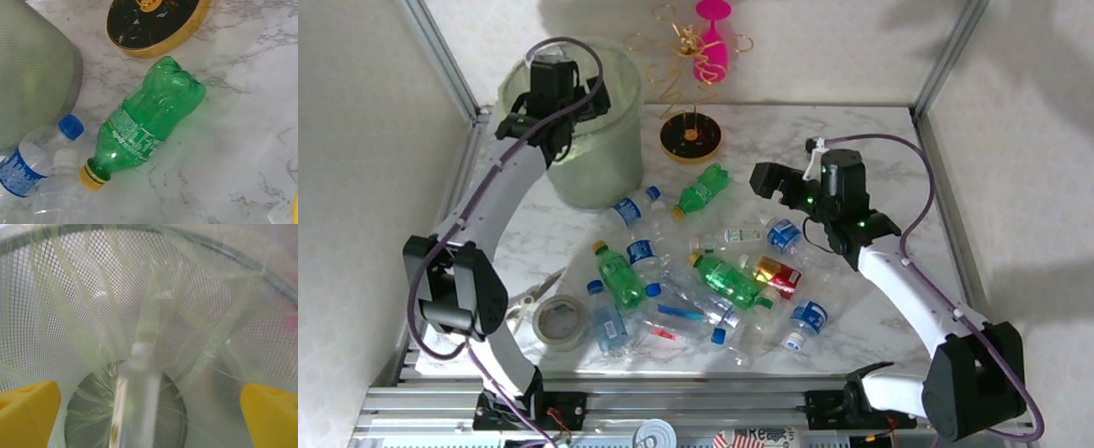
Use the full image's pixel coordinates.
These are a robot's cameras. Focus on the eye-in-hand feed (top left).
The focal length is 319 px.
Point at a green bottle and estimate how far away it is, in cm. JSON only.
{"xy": [147, 120], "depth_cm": 30.8}
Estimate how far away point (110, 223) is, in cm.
33.7
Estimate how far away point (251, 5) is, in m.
0.363
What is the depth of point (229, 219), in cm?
27.5
